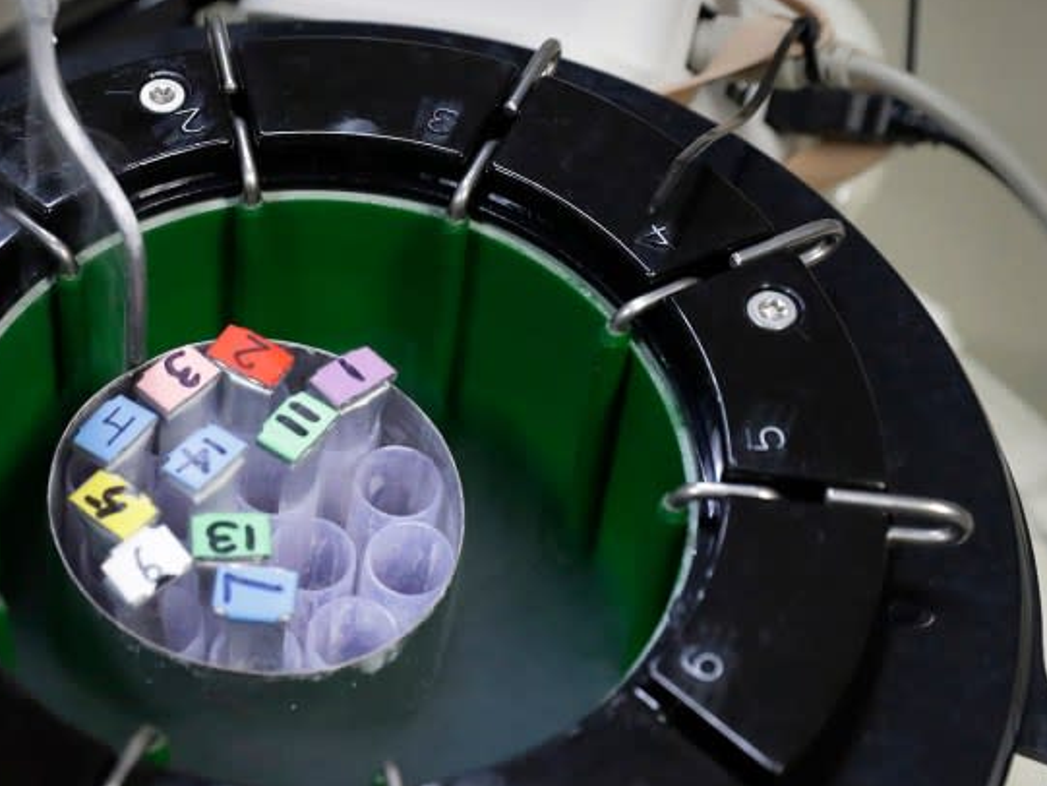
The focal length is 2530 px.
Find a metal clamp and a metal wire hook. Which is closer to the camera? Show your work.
Metal clamp: at (920, 510), depth ≈ 42.9 cm
Metal wire hook: at (728, 124), depth ≈ 47.7 cm
Depths: 42.9 < 47.7
Closer to the camera: metal clamp
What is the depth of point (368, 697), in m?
0.462
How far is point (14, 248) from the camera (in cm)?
46.8
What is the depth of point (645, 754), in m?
0.410
